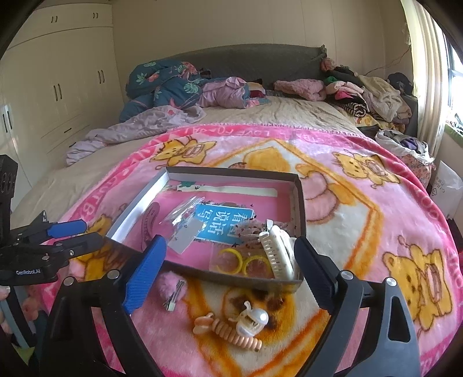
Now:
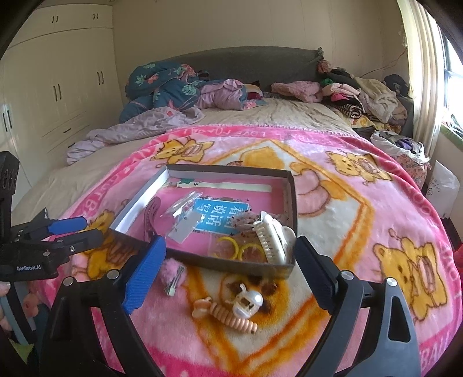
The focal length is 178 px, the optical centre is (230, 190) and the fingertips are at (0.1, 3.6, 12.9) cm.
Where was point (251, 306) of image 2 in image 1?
[255, 324]
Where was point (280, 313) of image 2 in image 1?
[286, 329]
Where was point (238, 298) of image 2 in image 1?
[242, 316]
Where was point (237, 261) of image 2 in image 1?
[241, 276]
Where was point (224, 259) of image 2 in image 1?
[227, 274]
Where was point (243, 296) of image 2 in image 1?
[248, 314]
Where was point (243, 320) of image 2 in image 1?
[247, 338]
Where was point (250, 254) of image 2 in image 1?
[255, 267]
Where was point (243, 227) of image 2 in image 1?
[247, 237]
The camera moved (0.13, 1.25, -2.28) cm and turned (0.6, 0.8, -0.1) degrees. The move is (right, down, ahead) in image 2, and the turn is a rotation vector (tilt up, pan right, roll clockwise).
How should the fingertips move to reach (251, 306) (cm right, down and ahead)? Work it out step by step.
Same point in image 1: (255, 324)
Lens distortion: too large to triangulate
Estimated depth: about 16.4 cm
Right of the camera: about 2.3 cm
Down from the camera: about 12.6 cm
From the fingertips = (right, down, depth) - fingertips = (2.3, 12.6, 16.4) - (0.1, 3.6, 12.9) = (2.2, 9.0, 3.5) cm
Would closing now pinch that exact spot? no
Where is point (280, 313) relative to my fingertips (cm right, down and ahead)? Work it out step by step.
Same point in image 1: (286, 329)
Lens distortion: too large to triangulate
Estimated depth: about 17.7 cm
Right of the camera: about 6.3 cm
Down from the camera: about 15.3 cm
From the fingertips = (right, down, depth) - fingertips = (6.3, 15.3, 17.7) - (0.1, 3.6, 12.9) = (6.2, 11.7, 4.8) cm
Would closing now pinch that exact spot? no
